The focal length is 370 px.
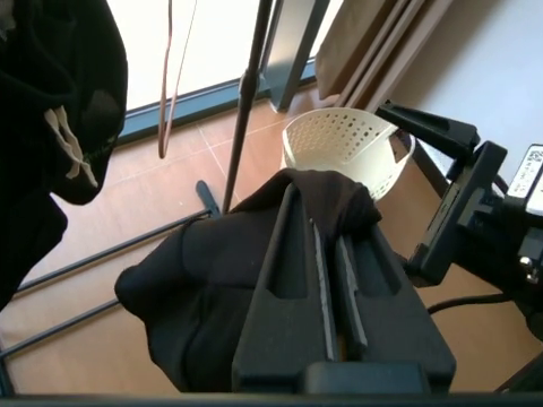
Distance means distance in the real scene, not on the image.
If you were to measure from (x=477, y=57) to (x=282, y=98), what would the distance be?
724 mm

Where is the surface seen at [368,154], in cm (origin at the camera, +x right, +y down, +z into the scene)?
(36.9, -18.7, 138.5)

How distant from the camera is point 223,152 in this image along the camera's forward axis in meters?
1.46

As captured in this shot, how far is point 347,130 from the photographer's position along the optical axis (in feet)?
4.51

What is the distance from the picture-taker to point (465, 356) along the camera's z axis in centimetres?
136.2

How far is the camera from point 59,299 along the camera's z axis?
1184 mm

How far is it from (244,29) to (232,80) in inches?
8.68

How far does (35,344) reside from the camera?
1136 mm

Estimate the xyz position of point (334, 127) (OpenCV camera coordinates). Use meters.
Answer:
(0.236, -0.285, 1.367)

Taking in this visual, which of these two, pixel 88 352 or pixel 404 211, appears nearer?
pixel 88 352

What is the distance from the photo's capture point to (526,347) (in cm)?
141.8

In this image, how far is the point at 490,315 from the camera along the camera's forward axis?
1.44m

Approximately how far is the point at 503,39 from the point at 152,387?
1.55 meters

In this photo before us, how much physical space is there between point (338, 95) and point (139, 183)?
89.7 centimetres

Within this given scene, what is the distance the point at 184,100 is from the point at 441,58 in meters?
0.99

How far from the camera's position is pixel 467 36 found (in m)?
1.23

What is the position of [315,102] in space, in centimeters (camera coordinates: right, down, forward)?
(19.7, -45.3, 164.4)

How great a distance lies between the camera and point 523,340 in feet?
4.68

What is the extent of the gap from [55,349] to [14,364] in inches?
4.33
